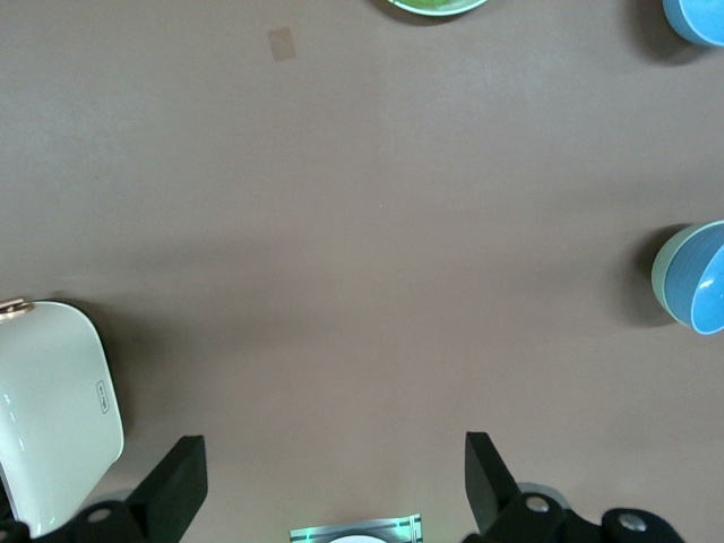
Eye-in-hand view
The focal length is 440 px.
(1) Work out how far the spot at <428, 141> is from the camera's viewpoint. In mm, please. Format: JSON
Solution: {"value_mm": 497}
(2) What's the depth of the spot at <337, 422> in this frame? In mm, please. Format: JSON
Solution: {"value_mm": 591}
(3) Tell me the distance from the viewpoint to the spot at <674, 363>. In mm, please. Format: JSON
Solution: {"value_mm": 596}
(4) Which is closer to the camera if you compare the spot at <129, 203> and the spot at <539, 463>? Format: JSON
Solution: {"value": "spot at <129, 203>"}
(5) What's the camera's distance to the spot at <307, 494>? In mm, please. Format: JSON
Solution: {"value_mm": 622}
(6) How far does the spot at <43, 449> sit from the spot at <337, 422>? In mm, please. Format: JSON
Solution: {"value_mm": 324}
